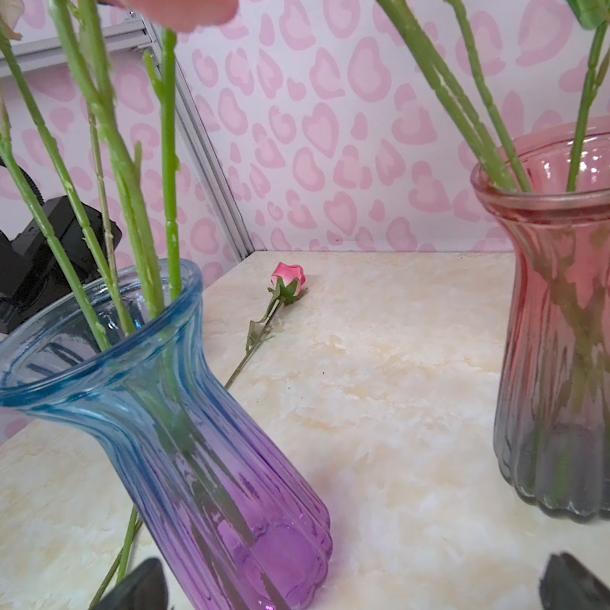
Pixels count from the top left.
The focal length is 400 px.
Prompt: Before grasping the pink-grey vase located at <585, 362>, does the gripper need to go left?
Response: no

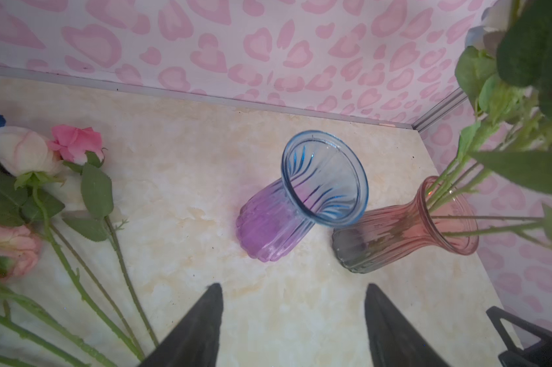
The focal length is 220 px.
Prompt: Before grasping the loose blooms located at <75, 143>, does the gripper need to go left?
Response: yes

